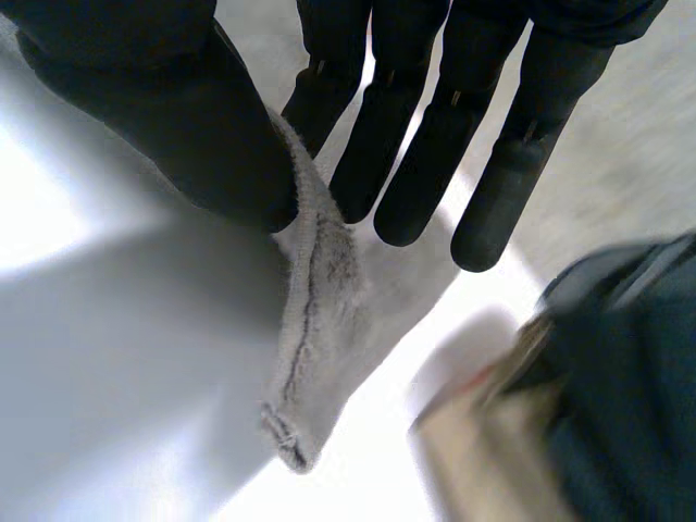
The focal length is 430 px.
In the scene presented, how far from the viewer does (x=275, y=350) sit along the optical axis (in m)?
0.206

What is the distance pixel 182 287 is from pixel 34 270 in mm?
55

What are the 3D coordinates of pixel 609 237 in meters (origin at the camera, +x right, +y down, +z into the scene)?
(0.337, -0.025, 0.540)

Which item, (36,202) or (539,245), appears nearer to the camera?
(36,202)

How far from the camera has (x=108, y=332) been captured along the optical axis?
0.156 metres

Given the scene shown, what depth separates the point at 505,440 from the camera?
0.212 m

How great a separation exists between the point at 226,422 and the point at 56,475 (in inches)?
2.33

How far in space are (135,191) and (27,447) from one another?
0.365ft

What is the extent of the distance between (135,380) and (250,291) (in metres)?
0.071

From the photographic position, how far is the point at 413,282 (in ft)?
1.099

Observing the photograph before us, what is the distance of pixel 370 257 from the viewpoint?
1.011ft

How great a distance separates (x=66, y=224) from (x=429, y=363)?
0.740ft

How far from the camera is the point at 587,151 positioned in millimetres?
524

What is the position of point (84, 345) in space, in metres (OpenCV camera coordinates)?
(-0.091, 0.031, 0.149)

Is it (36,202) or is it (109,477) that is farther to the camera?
(36,202)

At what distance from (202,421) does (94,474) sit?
4.0 centimetres

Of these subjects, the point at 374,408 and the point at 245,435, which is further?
the point at 374,408

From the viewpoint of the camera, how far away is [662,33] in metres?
0.459

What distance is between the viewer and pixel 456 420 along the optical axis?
0.230 meters

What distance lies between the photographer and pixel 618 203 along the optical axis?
0.525 metres

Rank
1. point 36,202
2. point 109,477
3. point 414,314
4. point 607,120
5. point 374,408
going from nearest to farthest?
point 109,477 < point 36,202 < point 374,408 < point 414,314 < point 607,120

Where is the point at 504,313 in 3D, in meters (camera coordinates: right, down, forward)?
(0.165, 0.058, 0.441)

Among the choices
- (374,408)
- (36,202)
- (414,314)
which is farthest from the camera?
(414,314)
